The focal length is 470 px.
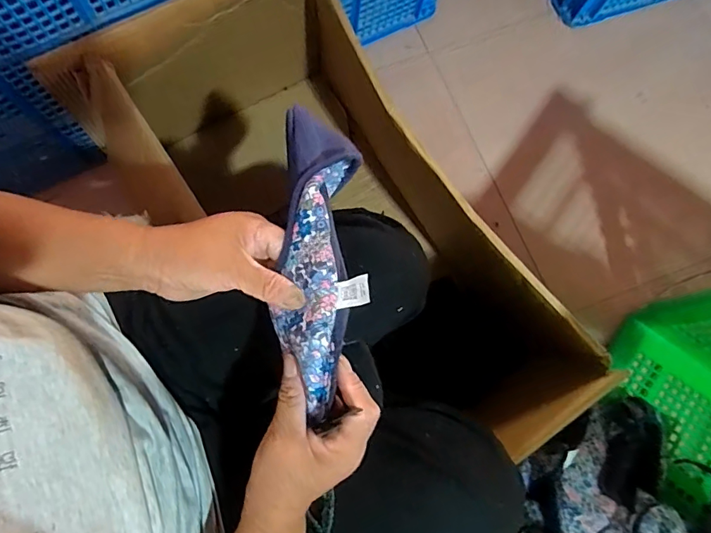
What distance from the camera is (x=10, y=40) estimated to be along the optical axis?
22.77 inches

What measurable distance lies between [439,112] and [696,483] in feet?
2.610

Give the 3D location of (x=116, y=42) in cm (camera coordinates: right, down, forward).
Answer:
(-34.1, -32.0, 64.0)

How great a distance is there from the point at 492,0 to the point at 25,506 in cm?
118.3

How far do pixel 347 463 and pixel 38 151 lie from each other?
0.803 metres

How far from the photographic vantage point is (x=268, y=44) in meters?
0.809

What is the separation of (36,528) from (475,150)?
899 mm

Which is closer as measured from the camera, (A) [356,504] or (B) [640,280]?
(A) [356,504]

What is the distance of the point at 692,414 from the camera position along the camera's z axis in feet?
2.859

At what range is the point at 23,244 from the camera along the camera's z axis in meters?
0.318

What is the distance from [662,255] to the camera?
982mm

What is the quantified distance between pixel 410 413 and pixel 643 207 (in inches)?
31.03

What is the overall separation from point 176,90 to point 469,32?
0.652 meters

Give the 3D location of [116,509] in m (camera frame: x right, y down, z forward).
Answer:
(-0.155, 0.157, 0.291)

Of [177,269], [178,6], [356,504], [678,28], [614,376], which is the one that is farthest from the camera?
[678,28]

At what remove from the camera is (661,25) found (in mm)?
1090

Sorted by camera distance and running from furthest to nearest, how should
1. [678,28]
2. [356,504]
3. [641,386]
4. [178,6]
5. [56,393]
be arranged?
[678,28] > [641,386] > [178,6] > [356,504] > [56,393]

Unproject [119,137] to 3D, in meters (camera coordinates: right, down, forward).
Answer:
(-0.341, -0.187, 0.647)

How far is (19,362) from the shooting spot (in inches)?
9.86

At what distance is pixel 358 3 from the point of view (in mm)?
863

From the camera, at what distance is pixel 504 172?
0.952 metres

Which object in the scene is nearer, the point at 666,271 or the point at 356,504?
the point at 356,504

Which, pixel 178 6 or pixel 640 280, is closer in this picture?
pixel 178 6
